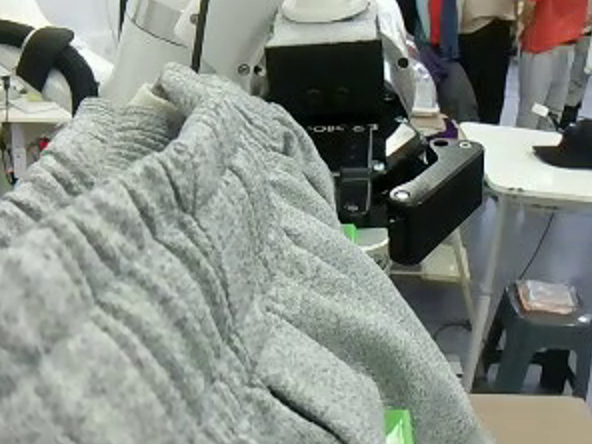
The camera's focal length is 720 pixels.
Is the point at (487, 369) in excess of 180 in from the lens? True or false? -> False
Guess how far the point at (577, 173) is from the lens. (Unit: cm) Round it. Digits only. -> 184
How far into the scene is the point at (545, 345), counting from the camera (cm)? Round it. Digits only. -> 203
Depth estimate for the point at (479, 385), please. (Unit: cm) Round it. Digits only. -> 235
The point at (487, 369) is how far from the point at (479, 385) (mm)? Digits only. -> 64
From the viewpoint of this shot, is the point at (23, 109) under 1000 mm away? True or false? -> False
